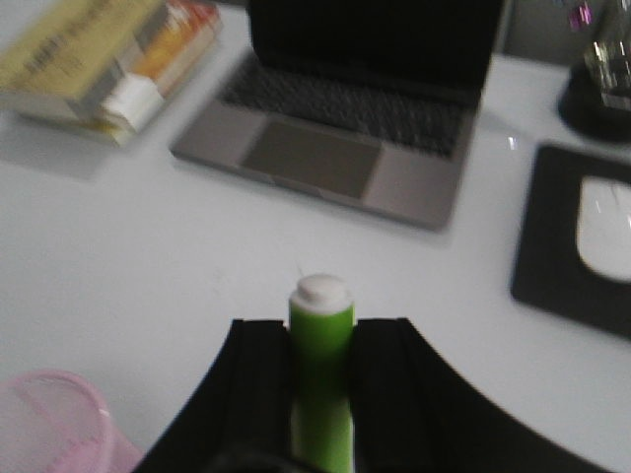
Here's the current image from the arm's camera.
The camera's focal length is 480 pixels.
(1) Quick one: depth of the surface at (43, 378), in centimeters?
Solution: 27.3 cm
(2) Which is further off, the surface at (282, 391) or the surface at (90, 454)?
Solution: The surface at (90, 454)
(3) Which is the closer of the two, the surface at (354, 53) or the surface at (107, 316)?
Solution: The surface at (107, 316)
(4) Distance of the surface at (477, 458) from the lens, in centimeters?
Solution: 7.0 cm
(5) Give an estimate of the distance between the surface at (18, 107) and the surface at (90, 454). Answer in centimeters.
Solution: 37.9 cm
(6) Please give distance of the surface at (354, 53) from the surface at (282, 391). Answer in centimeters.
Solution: 55.7 cm
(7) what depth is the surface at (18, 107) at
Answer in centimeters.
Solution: 52.4 cm
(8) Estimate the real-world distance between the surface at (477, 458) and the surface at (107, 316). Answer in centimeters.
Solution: 39.2 cm
